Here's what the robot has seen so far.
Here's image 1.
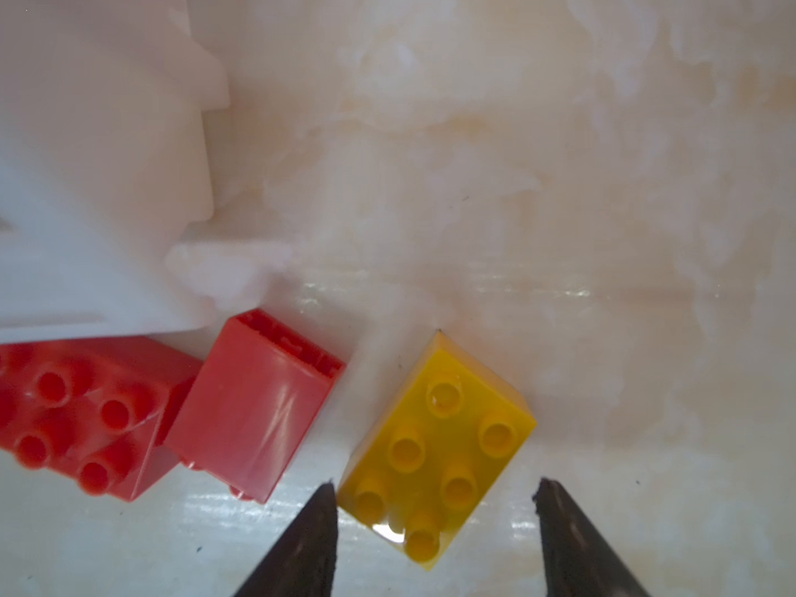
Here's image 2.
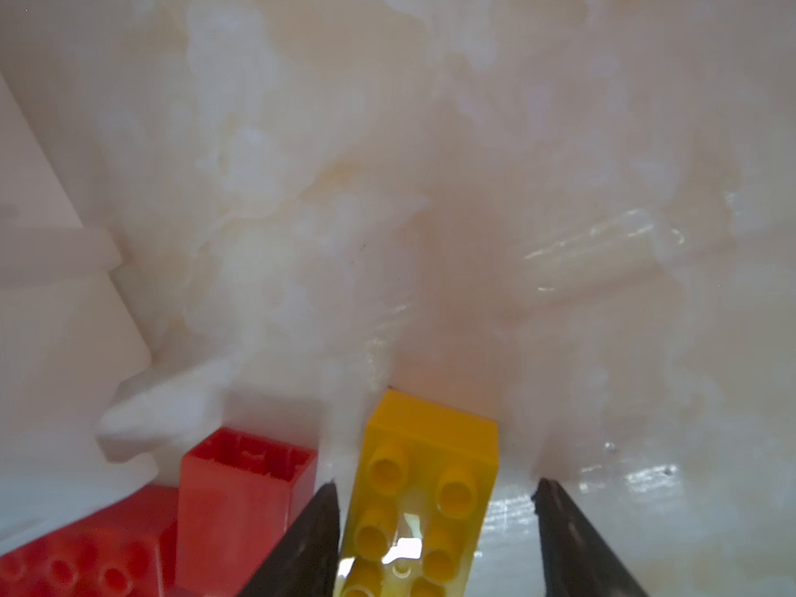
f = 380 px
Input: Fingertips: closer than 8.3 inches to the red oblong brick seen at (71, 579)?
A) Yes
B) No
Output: A
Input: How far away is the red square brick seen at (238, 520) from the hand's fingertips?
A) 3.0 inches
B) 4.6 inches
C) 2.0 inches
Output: C
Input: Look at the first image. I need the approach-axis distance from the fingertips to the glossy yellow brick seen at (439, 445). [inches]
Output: 0.3 inches.
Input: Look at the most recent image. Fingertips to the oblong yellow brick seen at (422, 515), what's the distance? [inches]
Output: 0.4 inches.
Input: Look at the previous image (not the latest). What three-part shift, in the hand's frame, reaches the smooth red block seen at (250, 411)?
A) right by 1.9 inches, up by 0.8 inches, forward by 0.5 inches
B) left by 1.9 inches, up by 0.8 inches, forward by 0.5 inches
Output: B
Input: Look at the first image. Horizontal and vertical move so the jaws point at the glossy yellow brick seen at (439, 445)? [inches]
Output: Right by 0.0 inches, up by 0.5 inches.
